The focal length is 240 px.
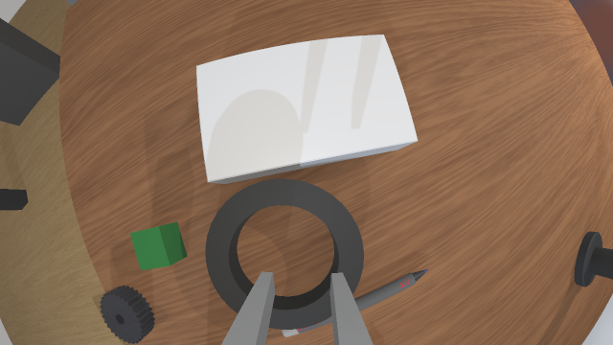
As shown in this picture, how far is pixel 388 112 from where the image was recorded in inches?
5.94

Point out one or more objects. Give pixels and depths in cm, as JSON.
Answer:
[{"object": "box", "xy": [301, 107], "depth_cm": 15.0}, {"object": "pen", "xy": [370, 298], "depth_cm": 16.9}, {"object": "gear", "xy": [129, 310], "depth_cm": 14.9}, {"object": "cube", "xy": [158, 246], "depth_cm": 14.9}]

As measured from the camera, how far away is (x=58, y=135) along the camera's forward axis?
1.071 meters

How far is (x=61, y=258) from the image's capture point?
1.006 meters

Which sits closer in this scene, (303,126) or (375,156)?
(303,126)

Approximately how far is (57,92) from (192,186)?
2119 mm

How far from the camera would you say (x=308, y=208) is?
0.160m

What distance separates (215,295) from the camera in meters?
0.176

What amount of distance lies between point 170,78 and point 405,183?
0.745 feet

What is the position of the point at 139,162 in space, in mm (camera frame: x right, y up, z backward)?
(-149, 9, -182)

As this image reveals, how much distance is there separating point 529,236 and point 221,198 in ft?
1.052

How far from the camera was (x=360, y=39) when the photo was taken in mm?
155

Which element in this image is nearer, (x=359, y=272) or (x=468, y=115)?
(x=359, y=272)

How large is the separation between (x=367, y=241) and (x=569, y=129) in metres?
0.352

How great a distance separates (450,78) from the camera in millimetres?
196

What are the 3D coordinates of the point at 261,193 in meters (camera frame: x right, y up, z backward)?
(-0.030, -0.014, -0.160)

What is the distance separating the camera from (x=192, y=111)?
18.7 centimetres

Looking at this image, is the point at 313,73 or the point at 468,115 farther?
the point at 468,115
